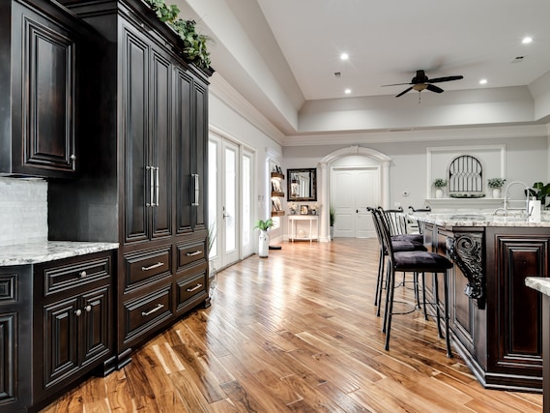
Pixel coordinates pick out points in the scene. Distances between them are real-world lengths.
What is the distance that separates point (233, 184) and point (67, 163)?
402cm

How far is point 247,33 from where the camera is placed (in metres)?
4.81

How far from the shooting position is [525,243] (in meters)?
1.99

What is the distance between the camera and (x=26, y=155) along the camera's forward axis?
1939 mm

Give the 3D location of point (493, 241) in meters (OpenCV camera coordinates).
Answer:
(1.35, 0.21, 2.04)

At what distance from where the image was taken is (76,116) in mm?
2268

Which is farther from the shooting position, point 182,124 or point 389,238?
point 182,124

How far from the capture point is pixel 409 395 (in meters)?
1.92

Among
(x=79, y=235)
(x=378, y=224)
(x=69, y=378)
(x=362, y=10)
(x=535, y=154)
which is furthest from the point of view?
(x=535, y=154)

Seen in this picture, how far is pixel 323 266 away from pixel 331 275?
731mm

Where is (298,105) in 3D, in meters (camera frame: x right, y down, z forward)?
(0.61, -2.62, 8.76)

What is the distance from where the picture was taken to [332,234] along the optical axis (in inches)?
414

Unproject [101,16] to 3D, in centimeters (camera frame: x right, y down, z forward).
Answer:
(-115, -126, 225)

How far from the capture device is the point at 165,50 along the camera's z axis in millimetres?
2786

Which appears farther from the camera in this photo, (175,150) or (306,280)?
(306,280)

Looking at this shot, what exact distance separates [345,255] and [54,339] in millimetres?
5888

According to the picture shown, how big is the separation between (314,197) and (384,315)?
6.89 meters

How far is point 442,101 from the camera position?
838 cm

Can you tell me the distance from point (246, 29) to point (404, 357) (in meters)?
4.46

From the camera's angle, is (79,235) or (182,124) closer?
(79,235)

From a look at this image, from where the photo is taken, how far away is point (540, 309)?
6.49 feet

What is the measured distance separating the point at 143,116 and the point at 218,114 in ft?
9.49

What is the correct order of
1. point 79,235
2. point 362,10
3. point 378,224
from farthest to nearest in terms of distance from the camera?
point 362,10 > point 378,224 > point 79,235
